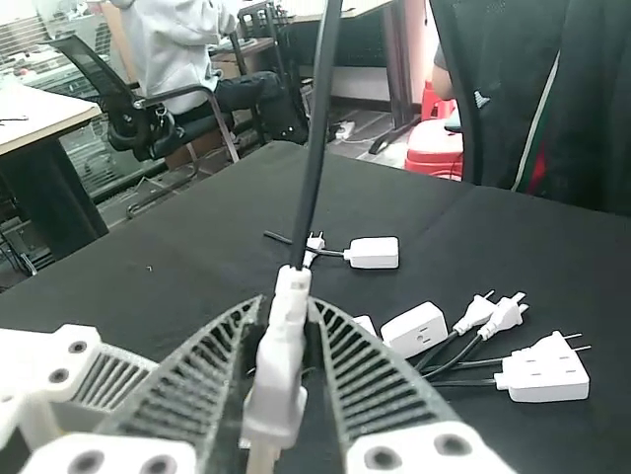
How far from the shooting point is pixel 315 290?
0.436 meters

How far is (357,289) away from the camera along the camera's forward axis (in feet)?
1.393

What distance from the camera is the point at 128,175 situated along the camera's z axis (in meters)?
2.046

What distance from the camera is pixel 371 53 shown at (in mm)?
2015

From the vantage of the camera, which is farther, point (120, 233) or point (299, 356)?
point (120, 233)

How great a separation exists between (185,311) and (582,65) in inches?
18.52

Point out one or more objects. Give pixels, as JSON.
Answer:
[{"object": "dark cord", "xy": [317, 118]}]

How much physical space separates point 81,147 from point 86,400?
2158 millimetres

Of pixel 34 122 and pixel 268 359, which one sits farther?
pixel 34 122

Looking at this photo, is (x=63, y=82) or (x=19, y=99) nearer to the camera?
(x=19, y=99)

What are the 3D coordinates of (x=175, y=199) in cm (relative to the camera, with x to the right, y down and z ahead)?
(-19.7, -4.7, 65.8)

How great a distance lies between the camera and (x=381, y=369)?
9.5 centimetres

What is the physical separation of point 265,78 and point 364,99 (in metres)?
0.735

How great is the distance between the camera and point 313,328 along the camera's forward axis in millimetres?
116

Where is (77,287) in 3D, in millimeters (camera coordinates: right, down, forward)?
(-272, 65, 526)

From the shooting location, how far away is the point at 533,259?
16.07 inches

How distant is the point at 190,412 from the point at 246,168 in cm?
62.9

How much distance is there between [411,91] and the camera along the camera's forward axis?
2016 mm
